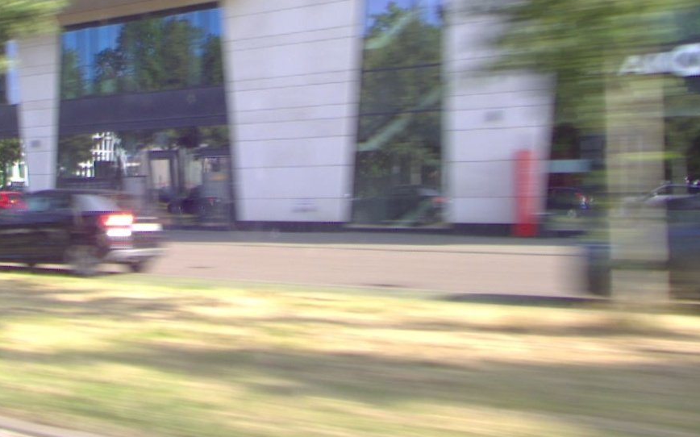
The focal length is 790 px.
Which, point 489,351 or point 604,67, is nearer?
point 489,351

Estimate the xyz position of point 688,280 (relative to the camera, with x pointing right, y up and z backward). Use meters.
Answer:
(3.62, -0.65, -9.62)

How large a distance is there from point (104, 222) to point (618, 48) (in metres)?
8.32

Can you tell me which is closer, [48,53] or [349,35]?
[349,35]

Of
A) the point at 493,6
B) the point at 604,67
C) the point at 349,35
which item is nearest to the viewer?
the point at 604,67

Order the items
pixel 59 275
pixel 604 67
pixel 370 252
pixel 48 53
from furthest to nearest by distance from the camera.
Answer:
pixel 48 53 → pixel 370 252 → pixel 59 275 → pixel 604 67

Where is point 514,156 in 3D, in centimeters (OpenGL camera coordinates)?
(402, 152, -2125)

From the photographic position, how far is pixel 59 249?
13.0 m

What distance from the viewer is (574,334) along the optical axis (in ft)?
25.9

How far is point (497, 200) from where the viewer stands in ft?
70.3

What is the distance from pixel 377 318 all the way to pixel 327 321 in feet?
1.85

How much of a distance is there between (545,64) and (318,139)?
49.2ft

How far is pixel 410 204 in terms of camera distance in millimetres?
25715

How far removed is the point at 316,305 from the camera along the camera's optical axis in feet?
31.0

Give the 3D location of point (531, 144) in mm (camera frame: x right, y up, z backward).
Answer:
(4403, 1788, -21090)

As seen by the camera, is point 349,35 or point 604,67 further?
point 349,35

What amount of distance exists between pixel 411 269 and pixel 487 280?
188 cm

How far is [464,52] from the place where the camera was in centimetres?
2156

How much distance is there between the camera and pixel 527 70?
832 cm

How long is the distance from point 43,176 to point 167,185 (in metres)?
4.79

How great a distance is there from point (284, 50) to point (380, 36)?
9.27 feet

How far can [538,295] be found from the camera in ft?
39.5

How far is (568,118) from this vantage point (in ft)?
26.4
